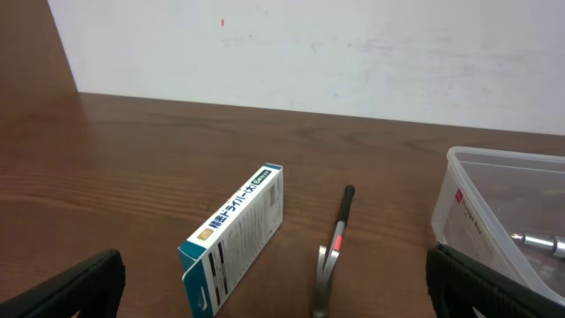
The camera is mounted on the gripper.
Query: Would a 5 in advance of the TCP along its approach vector fall short of the hammer? Return JSON.
Result: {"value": true}
Query: What advance is still needed to bring the fingertips level with the box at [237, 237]? In inches, please. Roughly is fine. Return JSON.
Result: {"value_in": 5}
Query: Whether the hammer is to the gripper's right. Return JSON.
Result: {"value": true}
Query: Which direction, left or right, aligns the end effector with the box? Return JSON.
Result: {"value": "left"}
